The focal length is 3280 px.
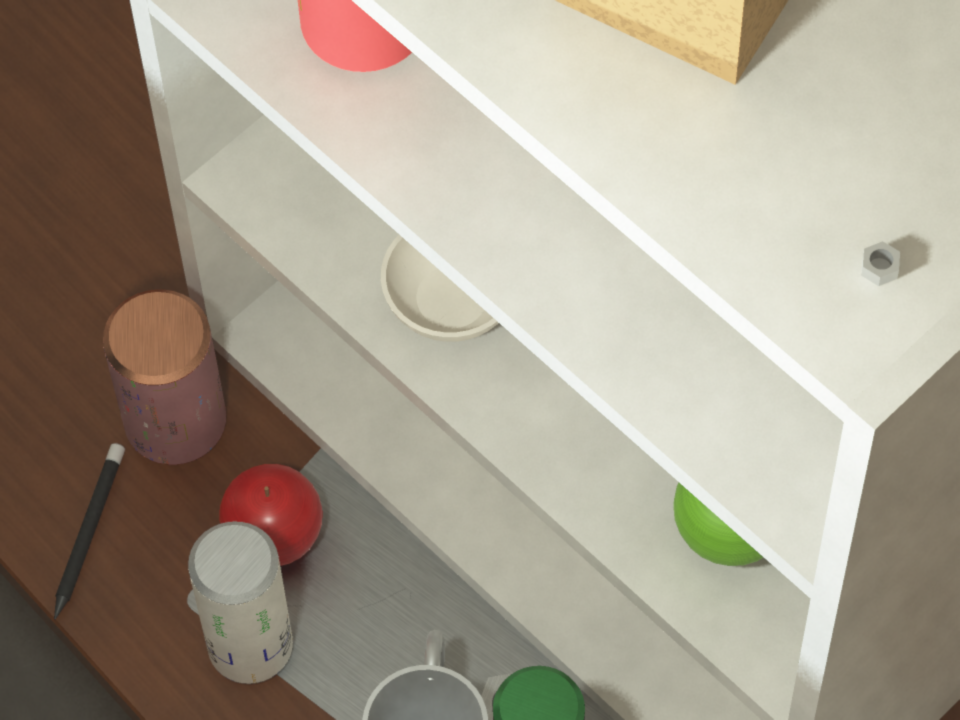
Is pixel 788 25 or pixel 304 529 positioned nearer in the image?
pixel 788 25

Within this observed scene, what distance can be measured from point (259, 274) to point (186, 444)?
0.124 metres

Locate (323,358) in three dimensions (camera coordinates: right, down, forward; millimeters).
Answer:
(-101, -1, 2117)

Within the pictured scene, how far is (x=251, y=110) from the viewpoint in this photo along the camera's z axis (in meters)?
1.953

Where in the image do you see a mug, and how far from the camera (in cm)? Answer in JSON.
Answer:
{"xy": [426, 691], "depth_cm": 196.6}

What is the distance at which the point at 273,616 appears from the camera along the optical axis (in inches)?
77.10

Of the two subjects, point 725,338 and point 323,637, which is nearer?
point 725,338

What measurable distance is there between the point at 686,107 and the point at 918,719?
591 mm

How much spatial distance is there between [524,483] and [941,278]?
0.447 meters

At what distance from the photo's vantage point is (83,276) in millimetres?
2166

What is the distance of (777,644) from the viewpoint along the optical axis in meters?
1.808

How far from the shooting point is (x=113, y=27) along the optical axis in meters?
2.255

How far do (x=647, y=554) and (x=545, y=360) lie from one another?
0.197m

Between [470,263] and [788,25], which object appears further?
[470,263]

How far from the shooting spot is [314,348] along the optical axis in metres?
2.120

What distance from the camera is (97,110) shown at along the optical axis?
2.224 metres

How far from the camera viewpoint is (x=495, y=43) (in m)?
1.519

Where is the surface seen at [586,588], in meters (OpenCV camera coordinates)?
(0.066, 0.142, 2.040)
